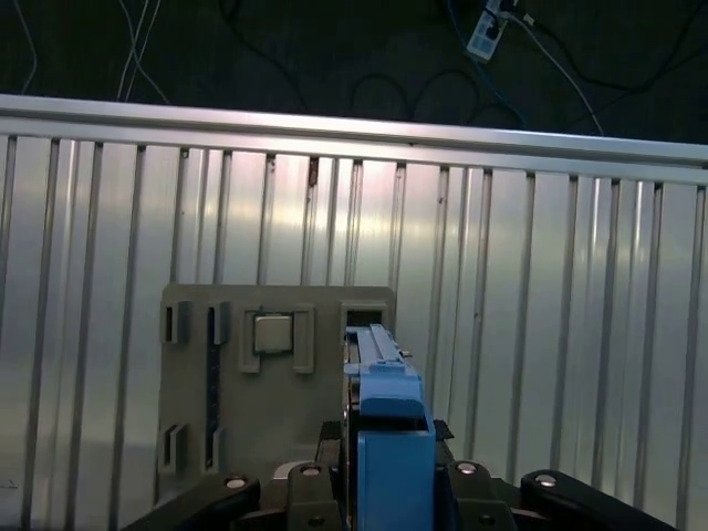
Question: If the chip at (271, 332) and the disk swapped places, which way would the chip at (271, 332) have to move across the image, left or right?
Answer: right

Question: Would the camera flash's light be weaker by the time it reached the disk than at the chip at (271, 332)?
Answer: no

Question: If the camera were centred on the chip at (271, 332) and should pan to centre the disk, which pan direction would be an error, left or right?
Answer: left

